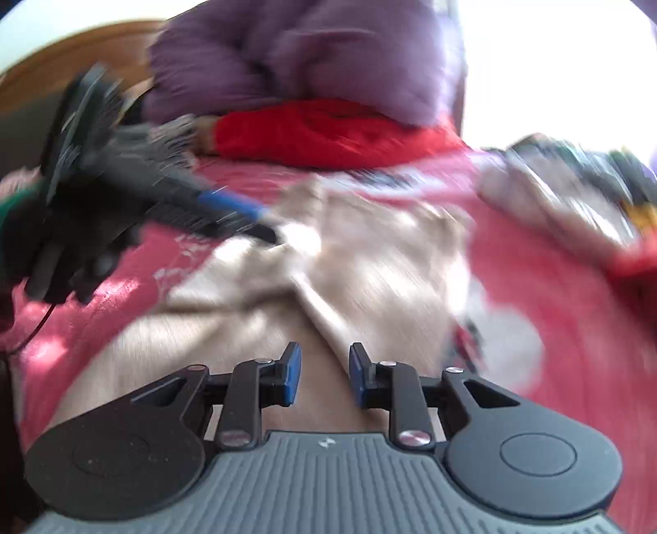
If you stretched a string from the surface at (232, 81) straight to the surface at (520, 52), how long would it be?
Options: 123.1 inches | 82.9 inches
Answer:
123.1 inches
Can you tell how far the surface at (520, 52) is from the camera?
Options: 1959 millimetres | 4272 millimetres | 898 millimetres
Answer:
1959 millimetres
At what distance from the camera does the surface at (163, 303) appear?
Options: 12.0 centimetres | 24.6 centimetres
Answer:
24.6 centimetres
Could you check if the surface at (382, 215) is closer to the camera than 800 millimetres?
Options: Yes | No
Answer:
Yes
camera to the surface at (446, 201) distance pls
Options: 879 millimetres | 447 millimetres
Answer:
447 millimetres
